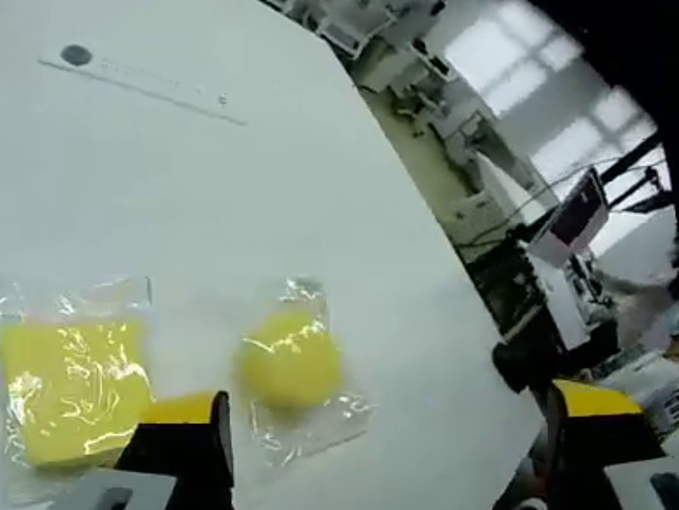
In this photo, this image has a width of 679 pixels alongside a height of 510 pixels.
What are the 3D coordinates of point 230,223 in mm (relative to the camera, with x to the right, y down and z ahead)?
(-108, -29, 351)

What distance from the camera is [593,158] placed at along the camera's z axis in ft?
12.18

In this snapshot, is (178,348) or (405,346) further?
(405,346)

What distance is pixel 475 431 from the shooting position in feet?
1.39

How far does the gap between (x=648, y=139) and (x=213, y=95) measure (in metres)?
0.99

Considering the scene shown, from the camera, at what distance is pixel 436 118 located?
471.3cm

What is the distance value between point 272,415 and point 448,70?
519.6 centimetres

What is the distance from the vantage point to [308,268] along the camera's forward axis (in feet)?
1.30

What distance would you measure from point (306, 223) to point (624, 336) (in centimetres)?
211.4

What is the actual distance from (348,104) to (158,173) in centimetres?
60.2

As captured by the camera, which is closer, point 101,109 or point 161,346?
point 161,346

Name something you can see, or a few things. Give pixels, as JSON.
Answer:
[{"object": "square block", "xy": [71, 388]}, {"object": "bench", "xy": [37, 172]}]

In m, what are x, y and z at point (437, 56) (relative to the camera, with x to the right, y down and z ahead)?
(1.419, -2.985, 4.774)

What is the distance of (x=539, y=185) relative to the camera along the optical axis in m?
4.12

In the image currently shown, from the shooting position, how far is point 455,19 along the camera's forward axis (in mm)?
4622

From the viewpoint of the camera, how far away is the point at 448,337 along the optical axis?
1.693 feet

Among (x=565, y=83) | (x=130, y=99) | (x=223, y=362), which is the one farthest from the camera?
(x=565, y=83)

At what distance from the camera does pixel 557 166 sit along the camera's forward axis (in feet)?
13.10
